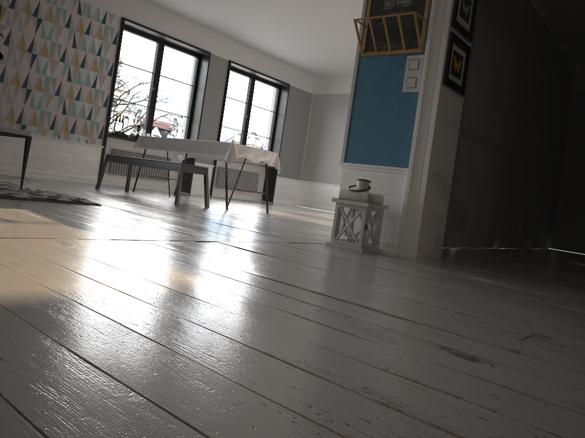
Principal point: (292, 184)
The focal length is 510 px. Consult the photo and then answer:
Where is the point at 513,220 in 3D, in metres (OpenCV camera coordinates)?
(2.84, 0.47, 6.48)

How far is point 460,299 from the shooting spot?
2022mm

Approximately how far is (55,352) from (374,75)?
320 cm

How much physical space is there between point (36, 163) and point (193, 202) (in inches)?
94.8

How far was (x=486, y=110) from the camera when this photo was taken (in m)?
5.30

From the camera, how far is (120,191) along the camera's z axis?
664 centimetres

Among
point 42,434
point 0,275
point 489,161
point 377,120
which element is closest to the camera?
point 42,434

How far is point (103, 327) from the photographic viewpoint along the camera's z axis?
1.03 metres

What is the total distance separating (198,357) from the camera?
937 mm

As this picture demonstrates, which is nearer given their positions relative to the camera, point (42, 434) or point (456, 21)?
point (42, 434)

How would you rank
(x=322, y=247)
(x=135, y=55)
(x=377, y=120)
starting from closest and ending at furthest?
(x=322, y=247)
(x=377, y=120)
(x=135, y=55)

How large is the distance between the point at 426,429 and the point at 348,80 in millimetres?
10752

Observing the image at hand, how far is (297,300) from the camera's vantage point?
156 cm

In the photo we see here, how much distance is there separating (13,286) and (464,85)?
320cm

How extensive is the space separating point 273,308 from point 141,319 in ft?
1.32

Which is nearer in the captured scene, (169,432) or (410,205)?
(169,432)

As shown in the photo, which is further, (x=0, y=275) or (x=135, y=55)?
(x=135, y=55)

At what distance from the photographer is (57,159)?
24.0 feet

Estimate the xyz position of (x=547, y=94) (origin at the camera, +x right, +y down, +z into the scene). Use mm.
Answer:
(3567, -1257, 7085)

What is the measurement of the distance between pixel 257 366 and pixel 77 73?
7.43m

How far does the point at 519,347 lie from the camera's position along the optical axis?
53.8 inches

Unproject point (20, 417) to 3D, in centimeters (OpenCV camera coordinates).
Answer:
(-34, 29, 64)

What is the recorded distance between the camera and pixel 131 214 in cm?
363
